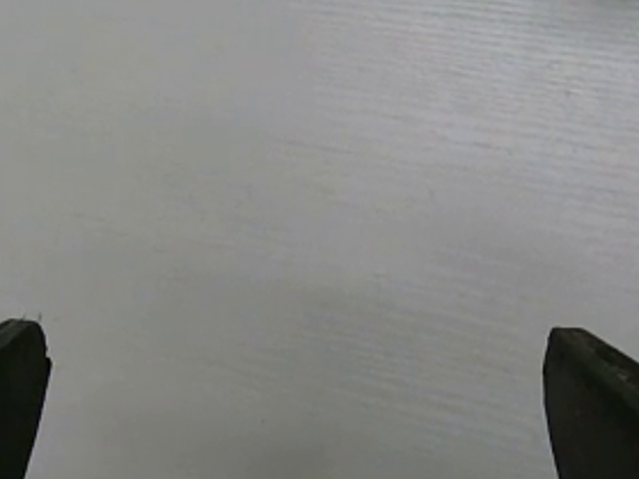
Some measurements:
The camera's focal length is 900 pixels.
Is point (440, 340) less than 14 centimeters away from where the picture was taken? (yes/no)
No.
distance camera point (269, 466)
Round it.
33 centimeters.
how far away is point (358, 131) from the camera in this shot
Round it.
32 centimeters.
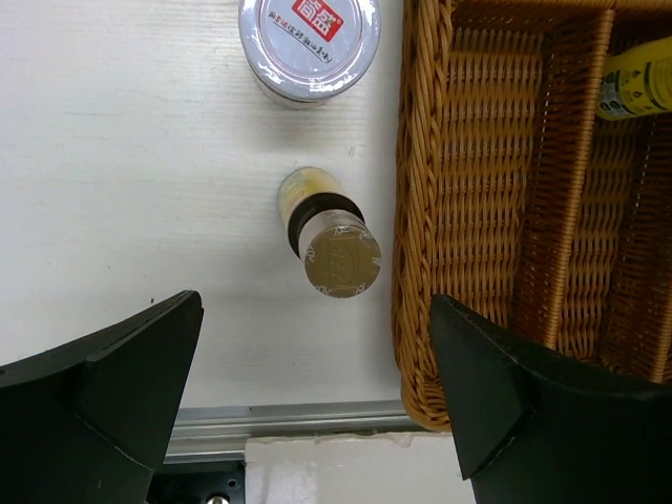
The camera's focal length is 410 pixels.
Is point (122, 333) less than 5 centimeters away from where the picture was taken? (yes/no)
No.
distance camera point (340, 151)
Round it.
28 centimeters.
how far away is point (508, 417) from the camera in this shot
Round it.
8 centimeters.
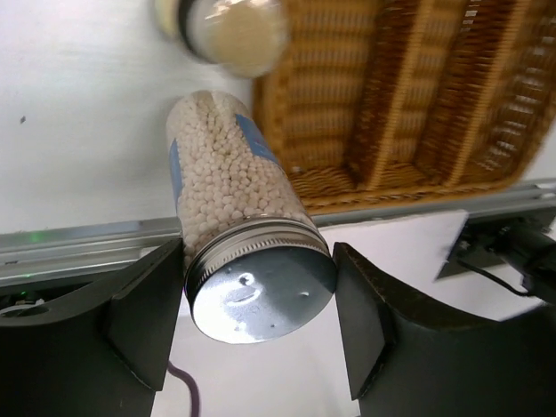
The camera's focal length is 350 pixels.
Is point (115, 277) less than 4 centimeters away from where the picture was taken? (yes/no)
No.
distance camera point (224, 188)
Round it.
15 centimeters.
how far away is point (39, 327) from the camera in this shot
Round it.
6 centimeters.
